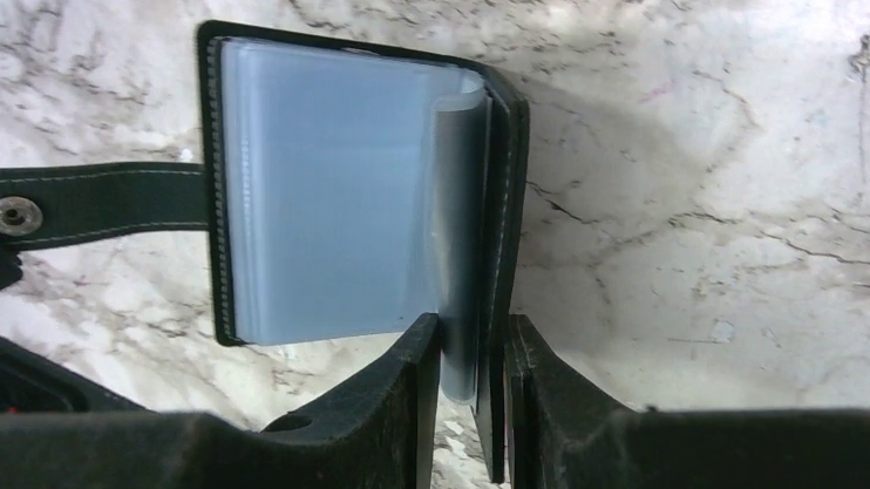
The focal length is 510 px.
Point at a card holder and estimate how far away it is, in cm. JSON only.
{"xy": [359, 131], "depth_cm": 15.0}
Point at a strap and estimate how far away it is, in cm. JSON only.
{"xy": [66, 205], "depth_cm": 13.1}
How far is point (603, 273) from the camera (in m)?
0.170
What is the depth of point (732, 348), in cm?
16.2
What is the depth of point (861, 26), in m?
0.124
